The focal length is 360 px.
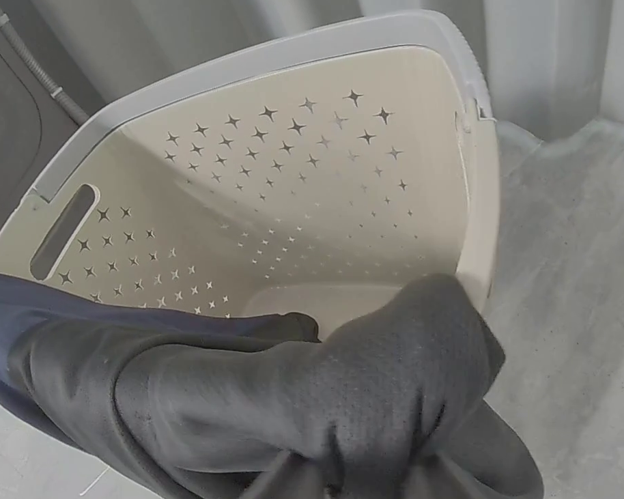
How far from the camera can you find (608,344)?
0.334m

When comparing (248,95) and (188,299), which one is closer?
(248,95)

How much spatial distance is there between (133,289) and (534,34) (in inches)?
25.24

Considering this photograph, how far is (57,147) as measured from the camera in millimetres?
530

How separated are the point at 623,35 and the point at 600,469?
0.616 m

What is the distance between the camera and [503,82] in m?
0.519

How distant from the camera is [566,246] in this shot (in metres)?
0.430

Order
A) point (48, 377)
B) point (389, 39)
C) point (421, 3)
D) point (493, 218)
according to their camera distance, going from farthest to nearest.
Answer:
point (421, 3), point (389, 39), point (48, 377), point (493, 218)

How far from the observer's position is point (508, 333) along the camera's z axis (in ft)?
1.310

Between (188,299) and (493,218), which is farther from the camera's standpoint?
(188,299)

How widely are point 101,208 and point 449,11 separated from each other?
0.513 m

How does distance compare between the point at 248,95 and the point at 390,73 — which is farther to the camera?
the point at 248,95

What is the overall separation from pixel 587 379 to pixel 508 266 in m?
0.186

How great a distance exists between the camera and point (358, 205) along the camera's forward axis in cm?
38.2

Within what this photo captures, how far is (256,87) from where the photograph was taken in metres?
0.291

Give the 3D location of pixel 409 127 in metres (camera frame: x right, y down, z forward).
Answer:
(0.080, -0.102, 0.278)

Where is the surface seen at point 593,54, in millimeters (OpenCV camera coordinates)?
(428, -305, 400)

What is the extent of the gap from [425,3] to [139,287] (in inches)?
20.07

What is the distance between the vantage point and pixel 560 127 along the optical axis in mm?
502

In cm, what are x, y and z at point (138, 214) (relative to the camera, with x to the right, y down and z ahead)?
(-20.7, -4.1, 40.3)

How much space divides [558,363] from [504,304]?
10.4 centimetres

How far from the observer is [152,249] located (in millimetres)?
423

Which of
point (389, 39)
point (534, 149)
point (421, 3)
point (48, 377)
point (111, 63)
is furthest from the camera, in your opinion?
point (111, 63)
